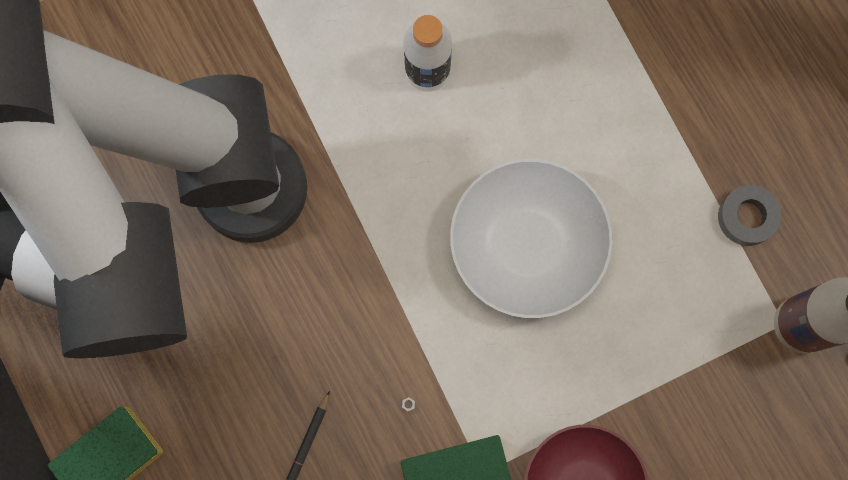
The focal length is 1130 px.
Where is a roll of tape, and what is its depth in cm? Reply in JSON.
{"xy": [764, 207], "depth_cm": 120.4}
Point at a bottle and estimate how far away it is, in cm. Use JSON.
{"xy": [427, 54], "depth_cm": 115.1}
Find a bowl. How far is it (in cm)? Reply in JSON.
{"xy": [531, 238], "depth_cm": 121.2}
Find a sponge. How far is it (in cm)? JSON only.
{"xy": [109, 450], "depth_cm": 114.4}
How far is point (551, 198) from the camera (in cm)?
121.4
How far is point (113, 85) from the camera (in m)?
0.843
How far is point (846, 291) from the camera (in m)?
1.050
